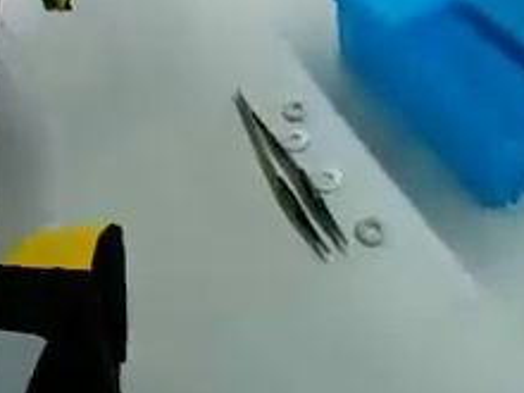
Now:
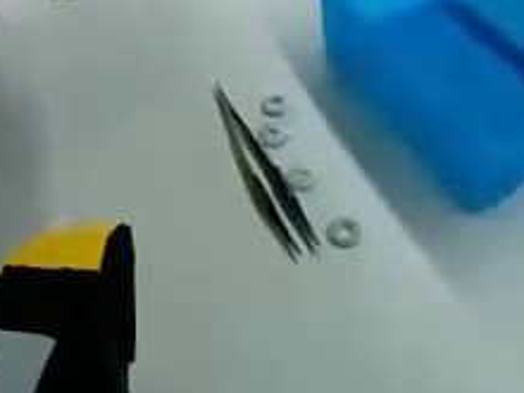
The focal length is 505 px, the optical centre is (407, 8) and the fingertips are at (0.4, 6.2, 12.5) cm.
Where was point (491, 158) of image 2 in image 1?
[508, 156]
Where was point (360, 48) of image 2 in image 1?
[379, 53]
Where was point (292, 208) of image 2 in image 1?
[319, 210]
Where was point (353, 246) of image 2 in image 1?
[380, 245]
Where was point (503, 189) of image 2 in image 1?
[521, 186]
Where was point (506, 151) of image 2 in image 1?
[521, 149]
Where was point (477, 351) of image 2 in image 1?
[502, 343]
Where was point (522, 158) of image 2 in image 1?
out of view
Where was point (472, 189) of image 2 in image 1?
[492, 187]
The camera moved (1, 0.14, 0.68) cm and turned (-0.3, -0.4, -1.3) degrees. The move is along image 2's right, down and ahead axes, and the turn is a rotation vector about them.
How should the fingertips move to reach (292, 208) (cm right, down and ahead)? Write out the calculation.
Same point in image 1: (319, 210)
Lens distortion: too large to triangulate
Depth ≈ 22.1 cm
Right of the camera ≈ -5.4 cm
Down from the camera ≈ 9.5 cm
From the fingertips = (right, down, depth) - fingertips = (-5.4, 9.5, 22.1) - (0.4, 6.2, 12.5) = (-5.8, 3.3, 9.6) cm
If I closed now, would that point be between the fingertips? no
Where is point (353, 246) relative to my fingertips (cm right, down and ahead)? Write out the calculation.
Same point in image 1: (380, 245)
Lens distortion: too large to triangulate
Depth ≈ 20.8 cm
Right of the camera ≈ -2.4 cm
Down from the camera ≈ 10.7 cm
From the fingertips = (right, down, depth) - fingertips = (-2.4, 10.7, 20.8) - (0.4, 6.2, 12.5) = (-2.8, 4.5, 8.3) cm
If I closed now, would that point be between the fingertips? no
